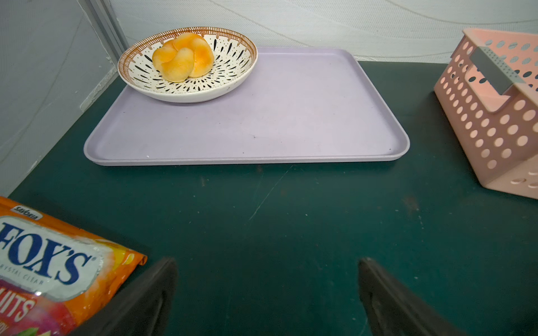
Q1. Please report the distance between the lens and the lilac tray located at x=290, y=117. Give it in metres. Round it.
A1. 0.26 m

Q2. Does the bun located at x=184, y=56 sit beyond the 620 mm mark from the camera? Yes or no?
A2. no

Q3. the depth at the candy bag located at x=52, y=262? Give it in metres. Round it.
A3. 0.13 m

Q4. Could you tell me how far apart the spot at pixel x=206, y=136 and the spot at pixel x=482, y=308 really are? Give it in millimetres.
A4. 285 mm

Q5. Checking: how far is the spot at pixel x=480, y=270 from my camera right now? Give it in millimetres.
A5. 155 mm

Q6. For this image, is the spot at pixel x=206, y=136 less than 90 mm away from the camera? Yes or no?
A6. no

